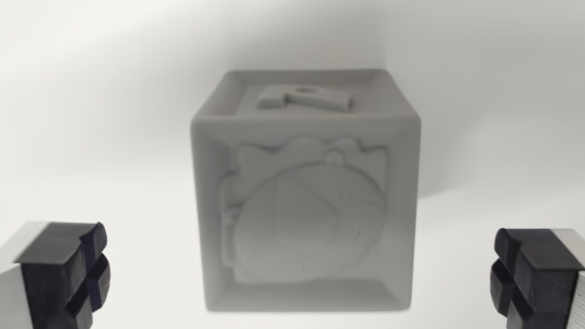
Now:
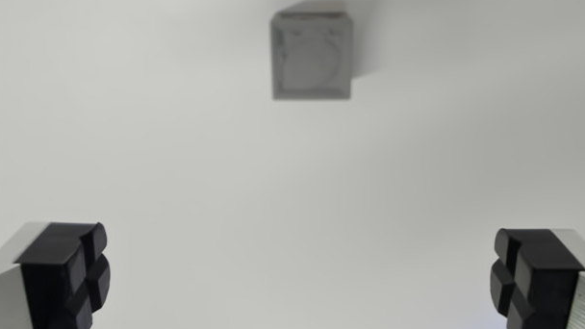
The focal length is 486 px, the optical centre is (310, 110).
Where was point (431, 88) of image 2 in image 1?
[567, 221]
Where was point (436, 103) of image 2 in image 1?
hidden
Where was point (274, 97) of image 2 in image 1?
[210, 308]
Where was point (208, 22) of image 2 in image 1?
[80, 92]
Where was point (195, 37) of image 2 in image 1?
[55, 124]
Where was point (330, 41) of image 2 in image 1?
[360, 169]
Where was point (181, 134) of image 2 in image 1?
hidden
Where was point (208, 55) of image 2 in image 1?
[86, 159]
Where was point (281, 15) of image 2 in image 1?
[241, 77]
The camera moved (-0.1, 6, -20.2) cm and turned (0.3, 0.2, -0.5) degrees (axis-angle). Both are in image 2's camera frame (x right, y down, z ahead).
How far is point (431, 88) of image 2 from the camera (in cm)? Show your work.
Same point in image 1: (567, 221)
Lens distortion: small
Corrected for the turn = (567, 221) rotated by (-0.3, -0.2, 0.5) degrees = (564, 226)
Disparity in y = 226 − 88 = 138 px
Pixels from centre = 226 − 110 = 116 px
Depth = (focal length × move down − pixels from centre × move ahead) / disparity = (486 × 6 − 116 × (-20.2)) / 138 = (2916 − (-2343.2)) / 138 = 5259.2 / 138 = 38.1 cm
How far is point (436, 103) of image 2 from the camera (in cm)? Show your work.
Same point in image 1: hidden, so can't triangulate
Depth ≈ 38.5 cm
